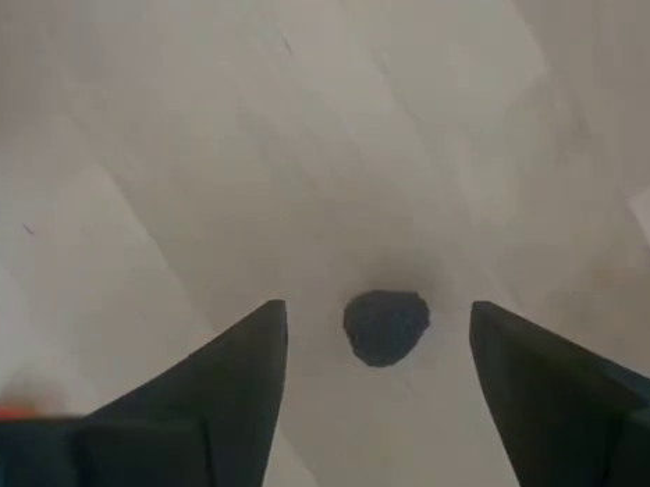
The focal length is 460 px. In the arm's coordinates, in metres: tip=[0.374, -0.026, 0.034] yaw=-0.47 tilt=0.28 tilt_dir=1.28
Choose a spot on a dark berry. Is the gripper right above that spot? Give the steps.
Dark berry: at (387, 327)
Spot straight below the gripper: (384, 299)
Offset right in the image: about 0.001 m
Offset up in the image: about -0.008 m
Image right, in the arm's axes = (cos(yaw), sin(yaw)) = (cos(-0.47), sin(-0.47)) = (0.892, -0.453)
Image up, in the arm's axes = (-sin(yaw), cos(yaw)) = (0.453, 0.892)
Move = offset right * image right + offset up * image up = 0.001 * (0.892, -0.453) + (-0.008) * (0.453, 0.892) = (-0.003, -0.008) m
New position = tip + move = (0.374, -0.026) + (-0.003, -0.008) = (0.371, -0.034) m
Length of the move = sqrt((-0.003)^2 + (-0.008)^2) = 0.009 m
Lined up (within 0.02 m)? 0.009 < 0.02, so yes
